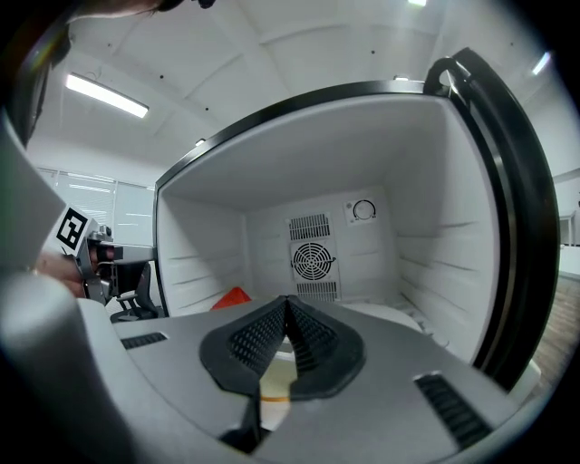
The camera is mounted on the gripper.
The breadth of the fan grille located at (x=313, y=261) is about 8cm.
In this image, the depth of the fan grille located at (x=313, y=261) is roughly 29cm.
